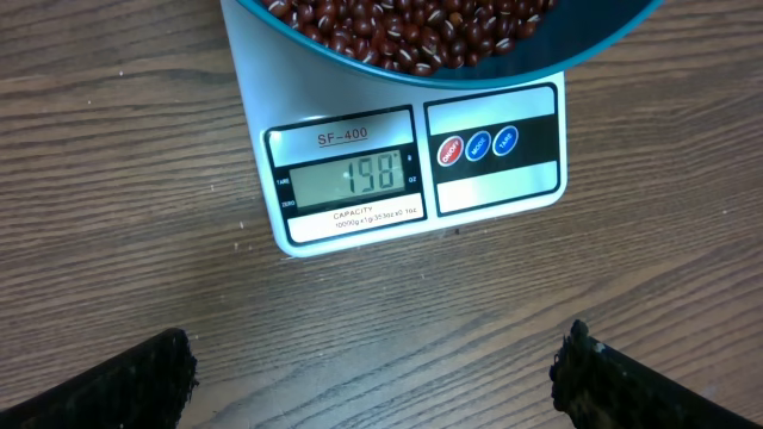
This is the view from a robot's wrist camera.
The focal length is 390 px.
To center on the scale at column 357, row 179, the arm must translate left.
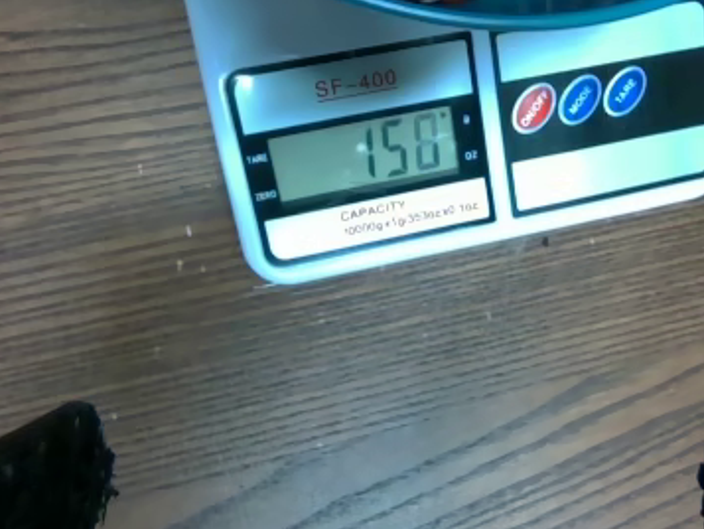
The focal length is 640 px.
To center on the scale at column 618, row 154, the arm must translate right.
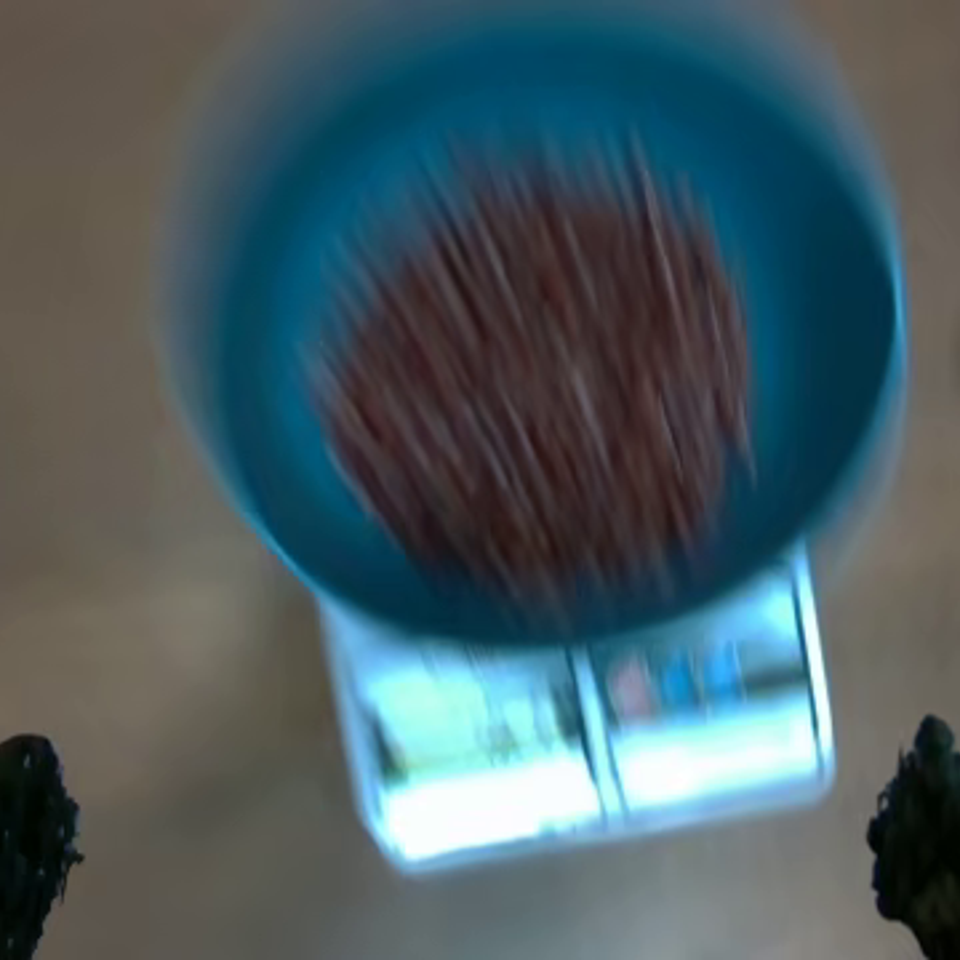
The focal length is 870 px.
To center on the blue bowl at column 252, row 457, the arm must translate left.
